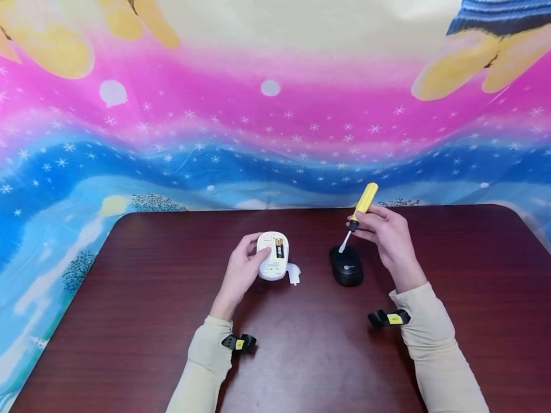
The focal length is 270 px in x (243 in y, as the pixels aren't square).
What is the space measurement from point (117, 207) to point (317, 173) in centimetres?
50.3

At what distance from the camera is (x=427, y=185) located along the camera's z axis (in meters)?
0.642

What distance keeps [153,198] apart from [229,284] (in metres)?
0.370

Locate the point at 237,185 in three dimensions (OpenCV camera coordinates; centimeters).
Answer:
(-8.9, -5.5, 62.6)

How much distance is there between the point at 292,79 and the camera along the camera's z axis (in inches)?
14.18

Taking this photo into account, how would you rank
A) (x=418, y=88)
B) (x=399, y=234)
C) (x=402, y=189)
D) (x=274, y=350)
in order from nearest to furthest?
(x=418, y=88) < (x=399, y=234) < (x=274, y=350) < (x=402, y=189)

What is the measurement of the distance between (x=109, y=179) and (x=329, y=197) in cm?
50.7

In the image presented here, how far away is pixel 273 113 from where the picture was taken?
41.9 centimetres

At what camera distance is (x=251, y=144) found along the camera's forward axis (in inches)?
19.67

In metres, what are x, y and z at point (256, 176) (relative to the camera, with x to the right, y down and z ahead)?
(-0.044, -0.077, 0.612)

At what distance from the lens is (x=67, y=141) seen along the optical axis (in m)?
0.508

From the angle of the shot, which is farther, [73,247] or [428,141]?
[73,247]

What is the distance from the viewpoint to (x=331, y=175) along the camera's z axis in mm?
542

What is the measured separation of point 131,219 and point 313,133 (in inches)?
21.63

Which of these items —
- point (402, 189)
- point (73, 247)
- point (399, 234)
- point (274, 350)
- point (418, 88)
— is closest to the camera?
point (418, 88)

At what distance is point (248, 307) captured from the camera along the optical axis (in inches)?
20.78

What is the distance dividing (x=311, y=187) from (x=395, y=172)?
0.175 metres

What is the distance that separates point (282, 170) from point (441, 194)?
0.406 m

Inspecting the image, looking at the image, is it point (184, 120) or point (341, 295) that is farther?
point (341, 295)

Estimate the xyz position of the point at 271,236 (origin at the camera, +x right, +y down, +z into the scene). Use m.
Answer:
(-0.007, 0.061, 0.501)

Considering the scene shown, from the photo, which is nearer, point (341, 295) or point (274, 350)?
point (274, 350)

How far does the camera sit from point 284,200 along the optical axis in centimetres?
68.3

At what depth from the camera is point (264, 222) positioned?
696 millimetres
